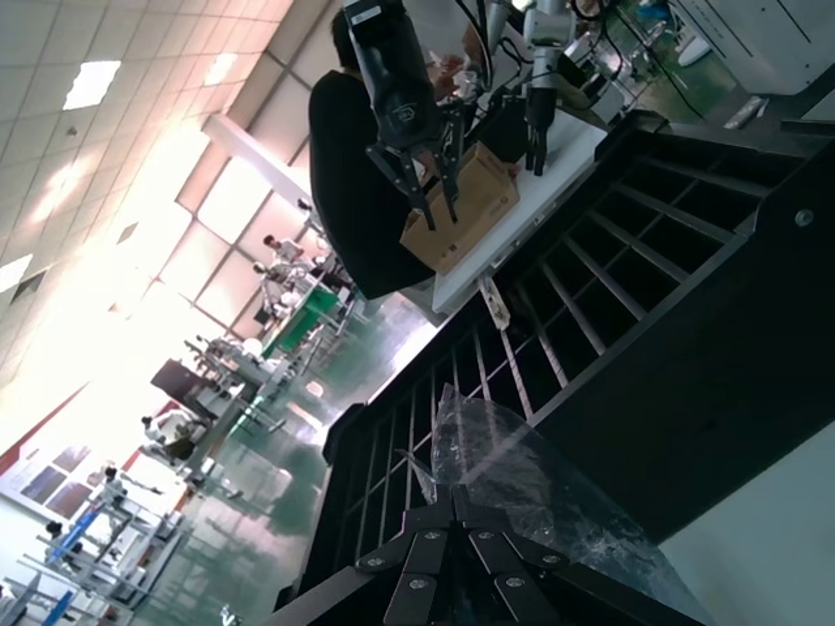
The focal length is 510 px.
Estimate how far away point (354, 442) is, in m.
0.68
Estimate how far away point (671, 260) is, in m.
0.42
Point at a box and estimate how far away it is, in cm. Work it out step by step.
Pixel: (488, 194)
Edge pixels: (416, 256), (504, 165)
Size in pixels = √((504 - 416)² + (256 - 165)²) = 127 px
Physical size ≈ 33.8 cm
Distance = focal length · physical size / size in pixels = 510 · 33.8 / 127 = 135.7 cm
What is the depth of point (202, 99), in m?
6.54
